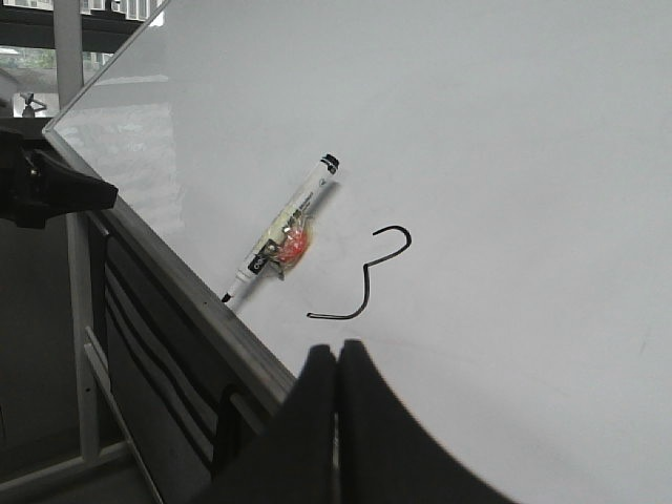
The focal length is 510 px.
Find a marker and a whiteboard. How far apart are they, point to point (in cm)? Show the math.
Marker: at (307, 194), depth ≈ 39.4 cm
Whiteboard: at (500, 130), depth ≈ 36.4 cm
Difference in the image plane ≈ 14.4 cm
Depth difference = 39.4 − 36.4 = 3.0 cm
Straight-line distance = √(difference in the image plane² + depth difference²) = √(14.4² + 3.0²) = 14.7 cm
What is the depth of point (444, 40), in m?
0.447
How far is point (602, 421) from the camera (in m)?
0.242
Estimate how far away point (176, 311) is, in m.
0.527
